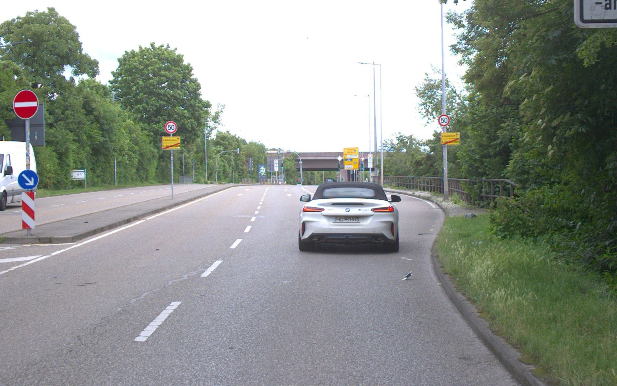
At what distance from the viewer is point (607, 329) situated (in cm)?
917

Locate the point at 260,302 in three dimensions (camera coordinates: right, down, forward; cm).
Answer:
(-51, 123, 1208)

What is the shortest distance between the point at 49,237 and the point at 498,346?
13599 millimetres

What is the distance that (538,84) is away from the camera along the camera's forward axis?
569 inches

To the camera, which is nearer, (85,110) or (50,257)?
(50,257)

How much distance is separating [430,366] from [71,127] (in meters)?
66.4

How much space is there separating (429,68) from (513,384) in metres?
56.8

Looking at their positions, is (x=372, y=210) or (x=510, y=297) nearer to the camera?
(x=510, y=297)

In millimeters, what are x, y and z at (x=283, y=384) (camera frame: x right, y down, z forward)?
(-159, 1360, 7709)

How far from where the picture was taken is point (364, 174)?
2043cm

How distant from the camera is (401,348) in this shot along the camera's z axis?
30.2 ft

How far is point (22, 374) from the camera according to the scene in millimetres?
7996

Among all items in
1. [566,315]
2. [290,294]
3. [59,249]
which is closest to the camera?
[566,315]

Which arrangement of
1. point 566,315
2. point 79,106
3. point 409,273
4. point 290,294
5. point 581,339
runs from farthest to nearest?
1. point 79,106
2. point 409,273
3. point 290,294
4. point 566,315
5. point 581,339

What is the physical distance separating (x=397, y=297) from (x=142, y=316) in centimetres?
318

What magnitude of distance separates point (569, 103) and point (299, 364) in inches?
289

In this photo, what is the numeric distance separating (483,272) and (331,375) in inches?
178

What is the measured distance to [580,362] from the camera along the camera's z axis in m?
7.39

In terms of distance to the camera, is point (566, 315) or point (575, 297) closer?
point (566, 315)

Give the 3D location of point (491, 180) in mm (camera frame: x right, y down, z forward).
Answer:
(6628, -312, 39491)

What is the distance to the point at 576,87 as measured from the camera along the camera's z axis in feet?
49.1

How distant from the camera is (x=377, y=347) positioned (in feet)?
30.6

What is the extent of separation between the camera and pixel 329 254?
710 inches
